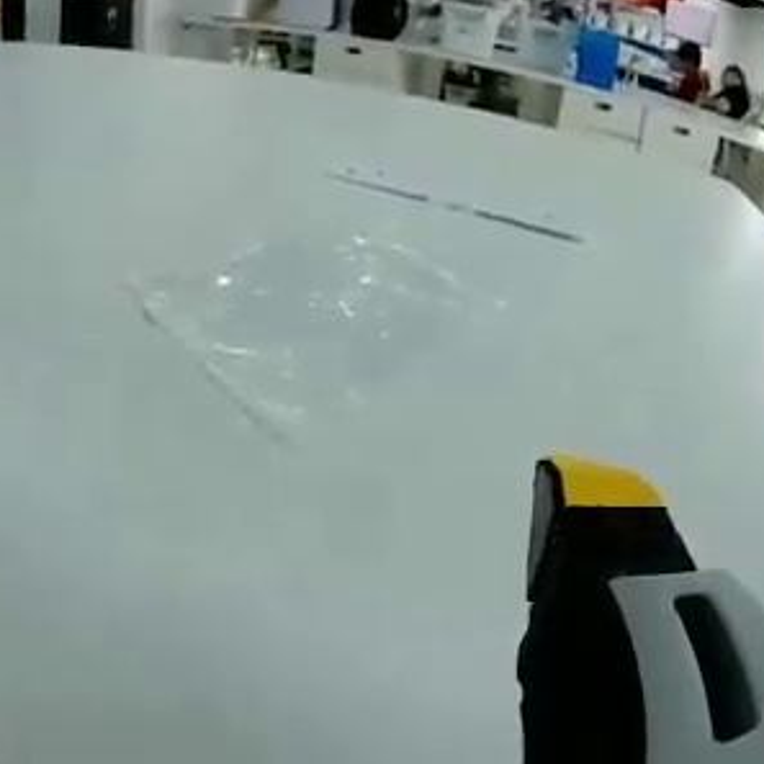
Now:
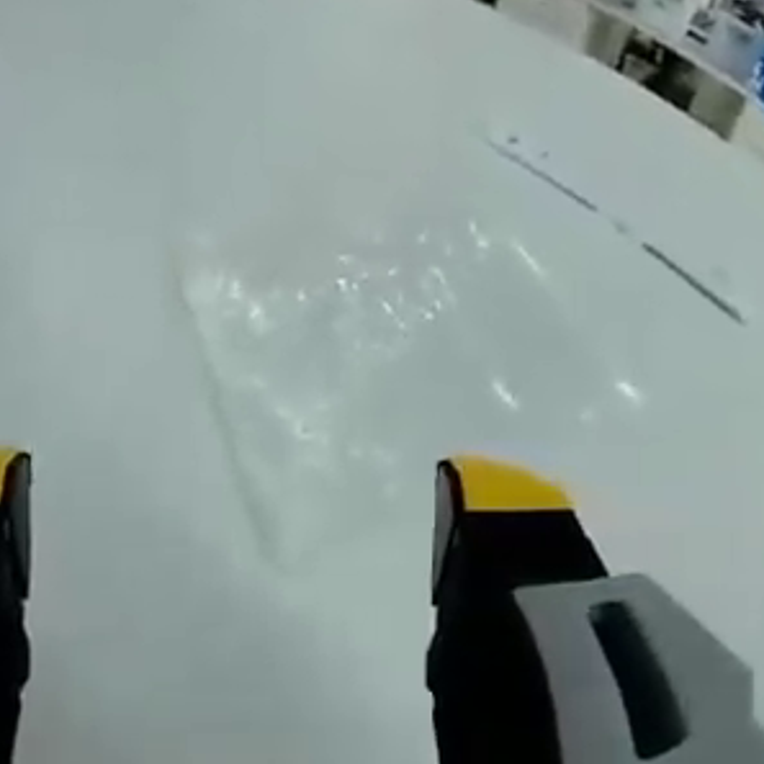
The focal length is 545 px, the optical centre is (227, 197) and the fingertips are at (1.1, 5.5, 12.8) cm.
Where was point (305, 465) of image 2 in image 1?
[287, 387]
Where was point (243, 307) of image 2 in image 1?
[193, 307]
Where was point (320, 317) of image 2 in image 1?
[253, 303]
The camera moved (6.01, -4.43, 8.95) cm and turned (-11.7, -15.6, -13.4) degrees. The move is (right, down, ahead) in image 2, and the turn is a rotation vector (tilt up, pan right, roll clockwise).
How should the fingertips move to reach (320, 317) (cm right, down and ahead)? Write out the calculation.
In image 1: (253, 303)
Lens distortion: small
Corrected for the turn = (253, 303) rotated by (11.7, 15.6, 13.4) degrees = (391, 214)
Shift in y = 214 - 317 = -103 px
Pixels from centre = 214 - 197 = 17 px
Depth = (focal length * move down - pixels from centre * move ahead) / shift = (545 * (-4.43) - 17 * 8.95) / (-103) = (-2414.35 - 152.15) / (-103) = -2566.5 / (-103) = 24.9 cm
Right of the camera = (x - centre x) * depth / focal length = (320 - 227) * 24.9 / 545 = 4.2 cm
Down from the camera = (y - centre y) * depth / focal length = (317 - 197) * 24.9 / 545 = 5.5 cm
Offset = (right, down, depth) - fingertips = (4.2, 5.5, 24.9) - (1.1, 5.5, 12.8) = (3.1, 0.0, 12.1) cm
Is that point where the fingertips would close? no
